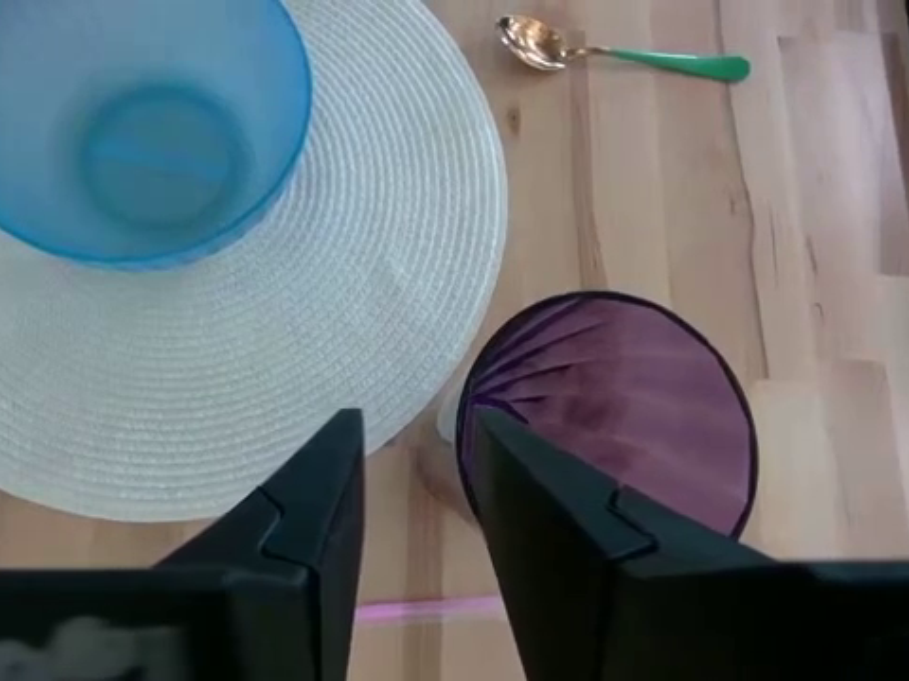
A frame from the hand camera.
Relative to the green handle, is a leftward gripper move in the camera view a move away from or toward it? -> away from
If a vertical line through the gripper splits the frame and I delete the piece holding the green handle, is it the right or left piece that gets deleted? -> right
